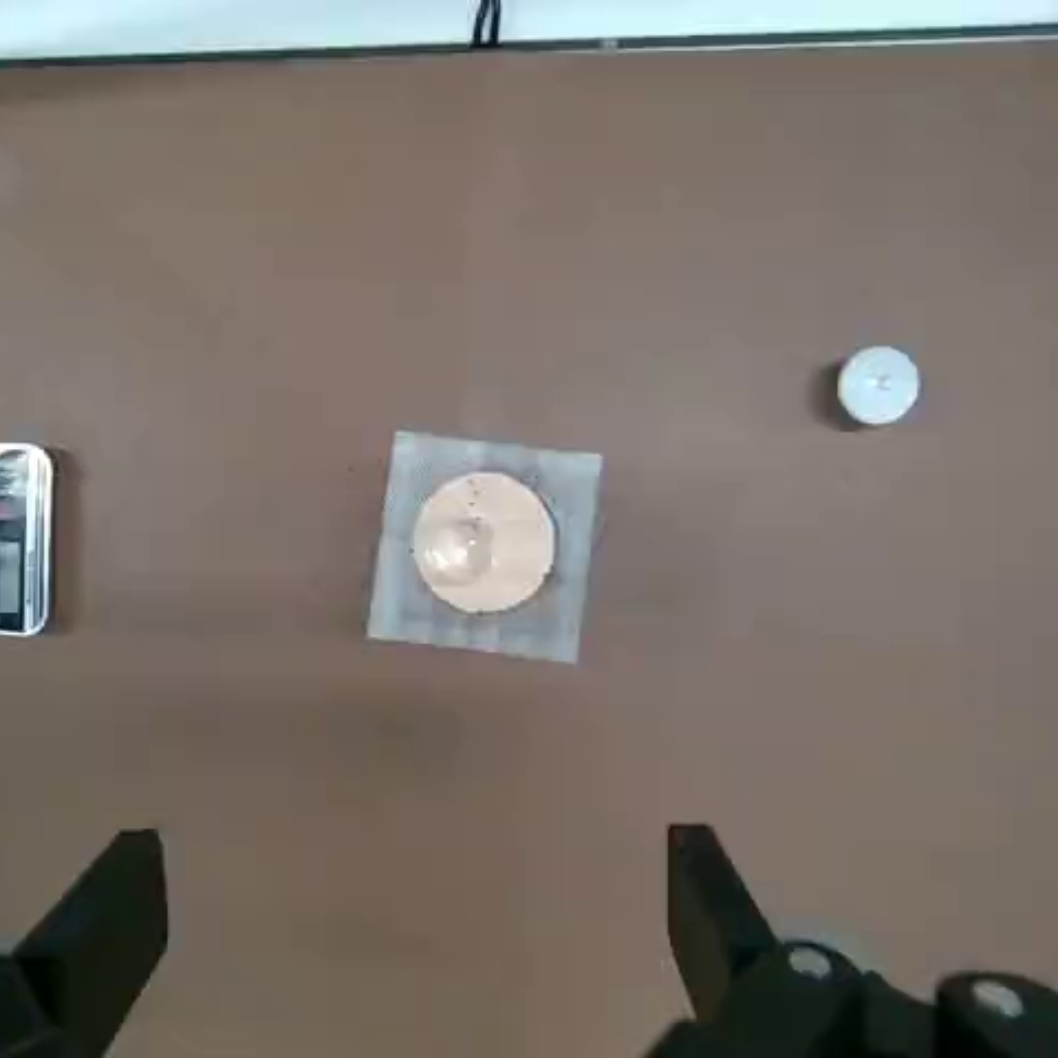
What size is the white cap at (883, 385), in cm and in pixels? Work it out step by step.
True size ≈ 5.3 cm
Opposite edges: (838, 385), (920, 385)
Size in pixels = 920 − 838 = 82 px
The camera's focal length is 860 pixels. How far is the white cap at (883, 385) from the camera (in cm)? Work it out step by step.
Depth = focal length × true size / size in pixels = 860 × 5.3 / 82 = 55.6 cm
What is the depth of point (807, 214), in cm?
60.8
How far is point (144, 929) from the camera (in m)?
0.132
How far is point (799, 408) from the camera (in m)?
0.611
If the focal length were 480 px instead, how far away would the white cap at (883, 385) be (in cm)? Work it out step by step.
Depth = focal length × true size / size in pixels = 480 × 5.3 / 82 = 31.0 cm
